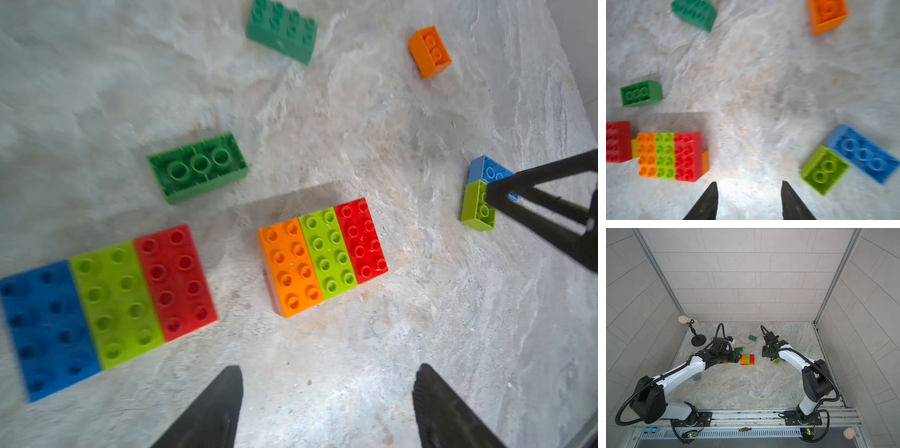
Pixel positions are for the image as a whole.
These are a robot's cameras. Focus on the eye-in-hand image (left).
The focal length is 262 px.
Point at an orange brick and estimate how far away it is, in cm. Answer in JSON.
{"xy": [429, 50], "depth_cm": 31.5}
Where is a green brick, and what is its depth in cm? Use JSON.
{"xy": [197, 166], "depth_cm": 20.2}
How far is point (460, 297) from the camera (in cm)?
29.0
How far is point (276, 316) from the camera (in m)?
0.217
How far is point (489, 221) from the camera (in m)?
0.301
